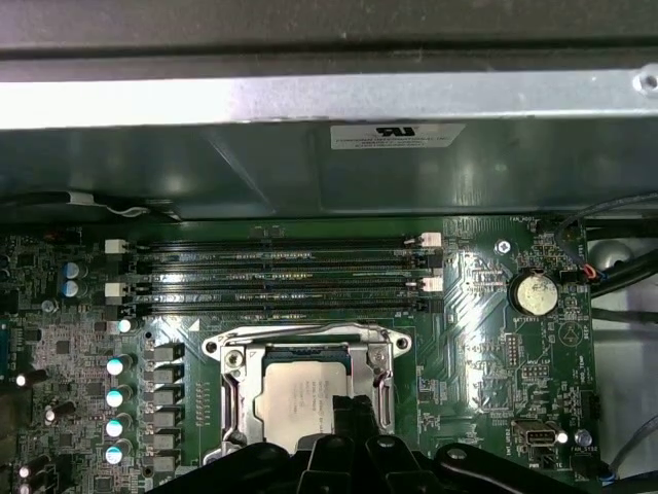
Need the farther of the spot at pixel 101,134 and the spot at pixel 404,149 from the camera.
Answer:
the spot at pixel 404,149
Need the farther of the spot at pixel 550,192 and the spot at pixel 533,212 from the camera.
Answer:
the spot at pixel 533,212
the depth at the spot at pixel 610,231?
Answer:
around 22.0 centimeters
How much distance separates the camera from the spot at pixel 212,357?
Answer:
around 20.1 centimeters
Compute the depth of the spot at pixel 569,398 in camera coordinates.
Answer:
around 19.9 centimeters
How much distance lies between the spot at pixel 550,192 and the spot at pixel 569,398, point to point?
Answer:
around 10.7 centimeters
What is the direct line distance between the spot at pixel 101,134 and the spot at pixel 610,231?
Answer:
around 24.6 centimeters
